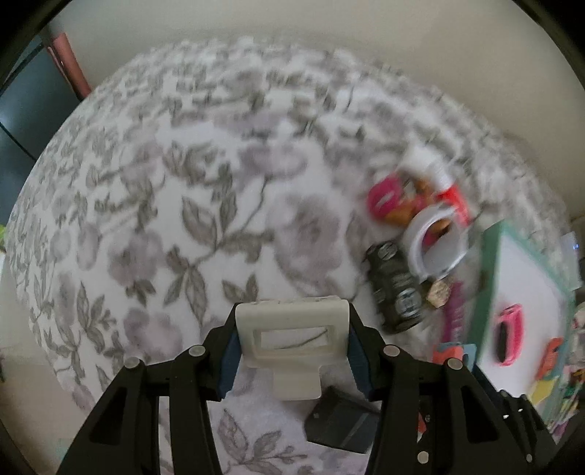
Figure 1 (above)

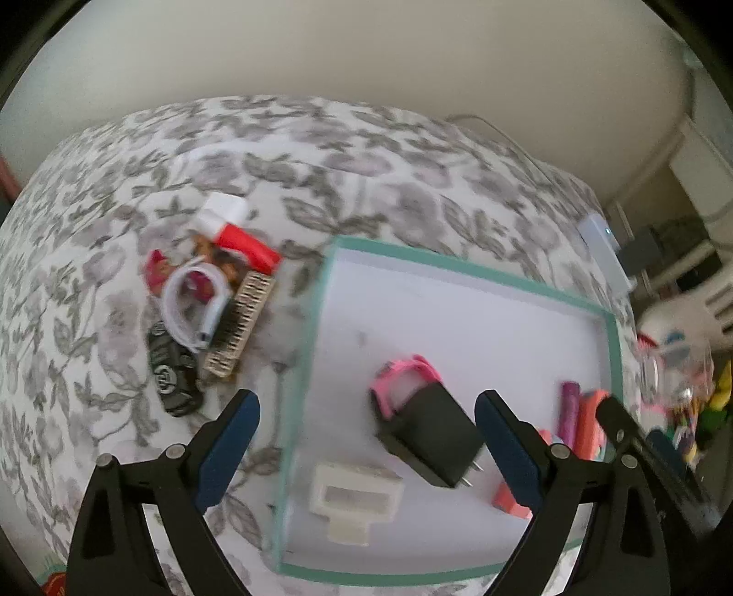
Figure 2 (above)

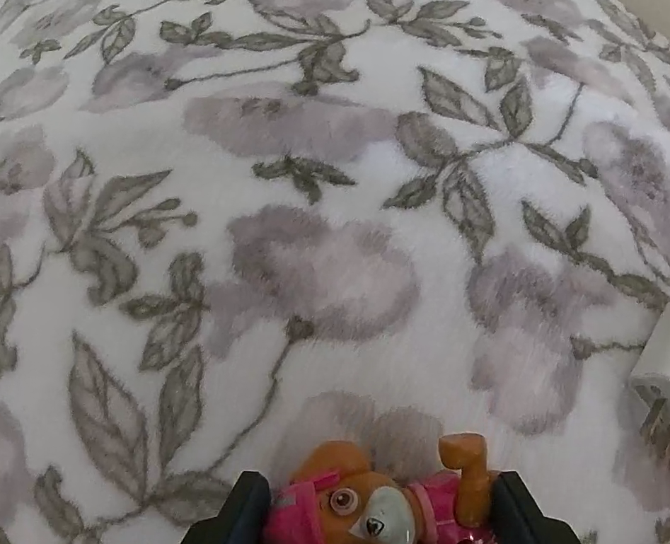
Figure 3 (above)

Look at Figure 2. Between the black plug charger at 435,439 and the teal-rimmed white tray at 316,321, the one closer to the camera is the black plug charger.
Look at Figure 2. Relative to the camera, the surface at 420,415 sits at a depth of 13.7cm.
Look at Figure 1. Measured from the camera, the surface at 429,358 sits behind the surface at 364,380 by 8.3cm.
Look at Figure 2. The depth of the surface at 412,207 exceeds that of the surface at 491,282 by 3.5cm.
